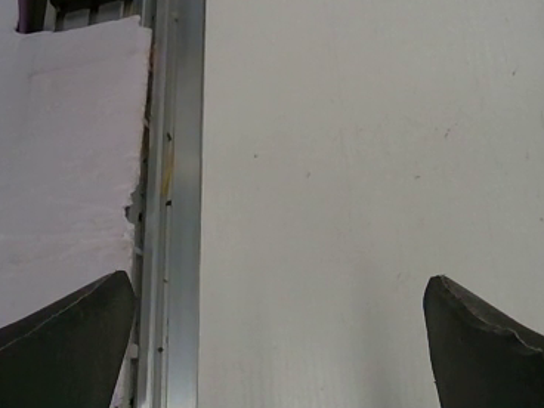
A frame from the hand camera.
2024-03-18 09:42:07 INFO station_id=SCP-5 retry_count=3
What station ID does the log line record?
The log line records the station ID SCP-5.

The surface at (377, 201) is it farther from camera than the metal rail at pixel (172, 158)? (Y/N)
N

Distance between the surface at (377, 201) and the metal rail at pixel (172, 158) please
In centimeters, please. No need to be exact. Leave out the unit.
15

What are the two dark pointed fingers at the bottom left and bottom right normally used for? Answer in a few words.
Gripping and holding objects

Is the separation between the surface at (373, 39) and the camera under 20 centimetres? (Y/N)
N

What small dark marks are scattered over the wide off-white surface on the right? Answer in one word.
Specks

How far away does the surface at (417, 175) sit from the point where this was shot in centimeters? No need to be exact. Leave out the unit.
33

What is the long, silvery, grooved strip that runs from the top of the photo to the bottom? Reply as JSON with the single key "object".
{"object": "metal rail"}

